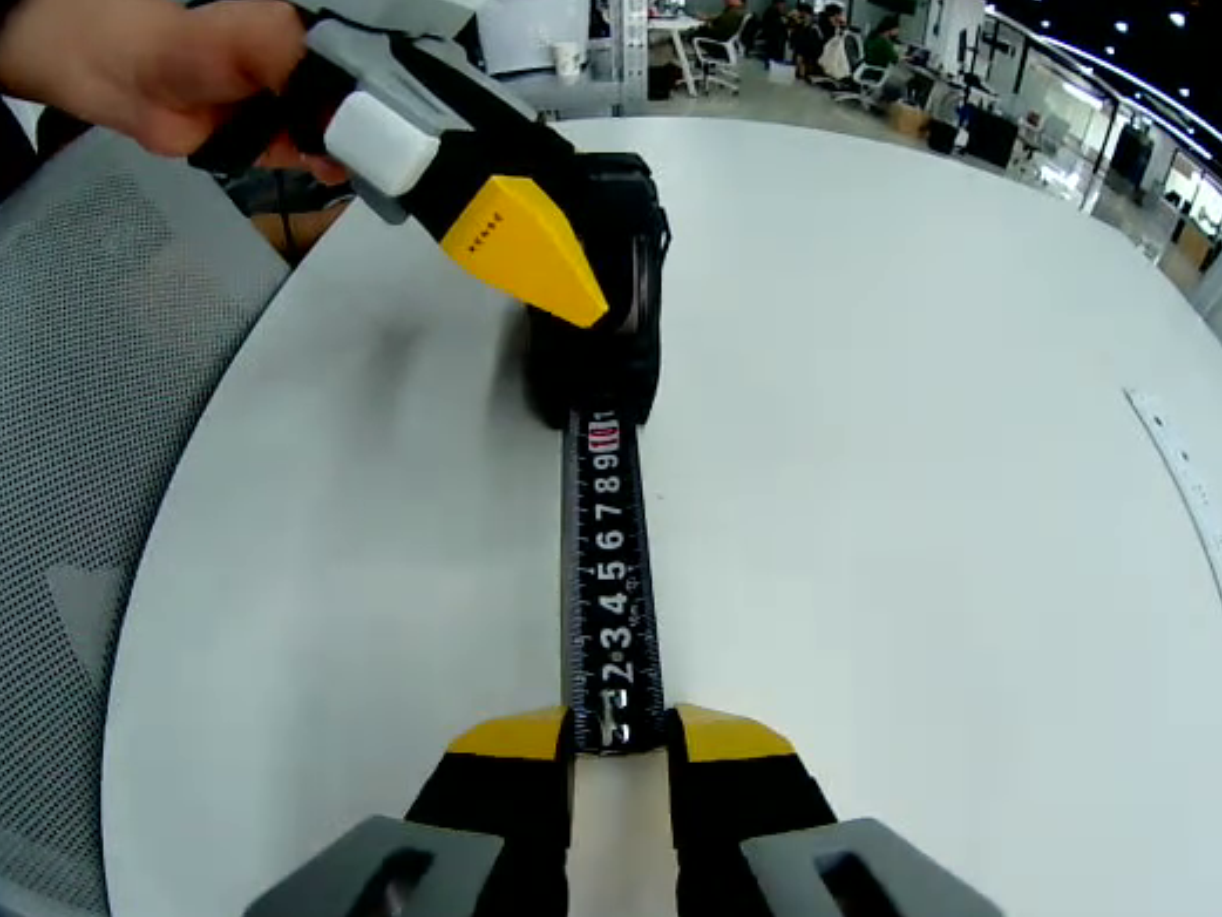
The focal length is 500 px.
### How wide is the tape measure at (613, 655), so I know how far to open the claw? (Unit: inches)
Just about 0.9 inches.

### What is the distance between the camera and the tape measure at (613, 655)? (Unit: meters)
About 0.117 meters.

